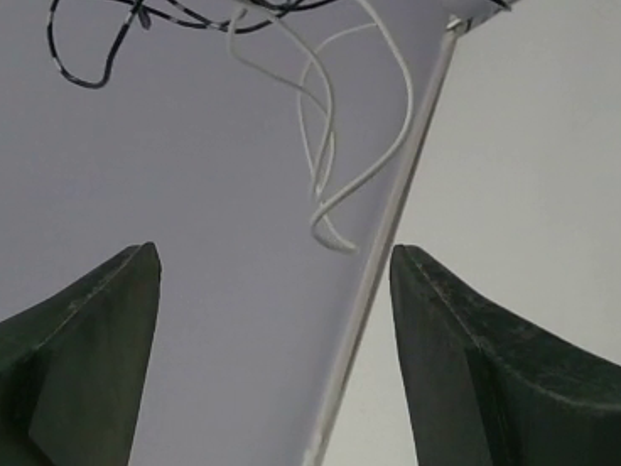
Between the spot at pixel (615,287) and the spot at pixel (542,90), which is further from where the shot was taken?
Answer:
spot at pixel (542,90)
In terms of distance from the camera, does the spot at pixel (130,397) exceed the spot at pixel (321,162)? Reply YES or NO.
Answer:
NO
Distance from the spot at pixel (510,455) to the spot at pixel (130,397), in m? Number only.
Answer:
0.078
